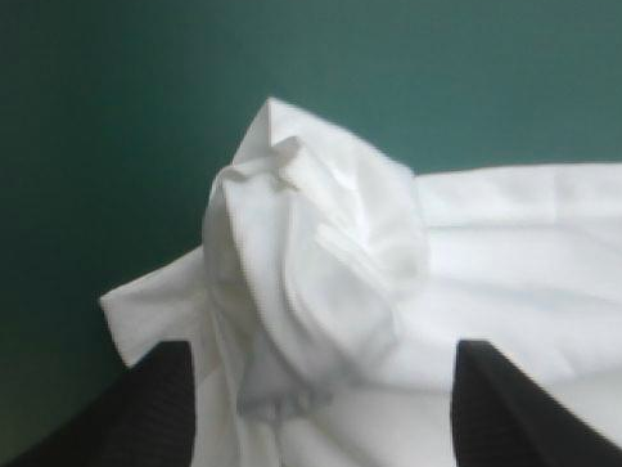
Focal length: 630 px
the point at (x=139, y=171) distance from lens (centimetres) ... 25
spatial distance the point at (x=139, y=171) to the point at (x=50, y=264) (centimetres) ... 5
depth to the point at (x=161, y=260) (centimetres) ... 24
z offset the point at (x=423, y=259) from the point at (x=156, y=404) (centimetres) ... 14
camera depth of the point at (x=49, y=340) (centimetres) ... 24
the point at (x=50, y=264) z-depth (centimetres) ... 24
